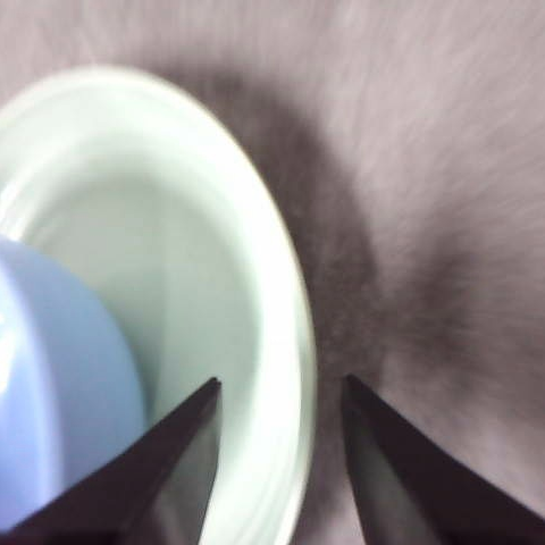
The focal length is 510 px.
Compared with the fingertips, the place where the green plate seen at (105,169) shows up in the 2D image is higher.
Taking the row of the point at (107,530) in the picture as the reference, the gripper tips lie above it.
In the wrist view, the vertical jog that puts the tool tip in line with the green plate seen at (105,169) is 3.6 cm up.
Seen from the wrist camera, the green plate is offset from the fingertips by 7.0 cm left.
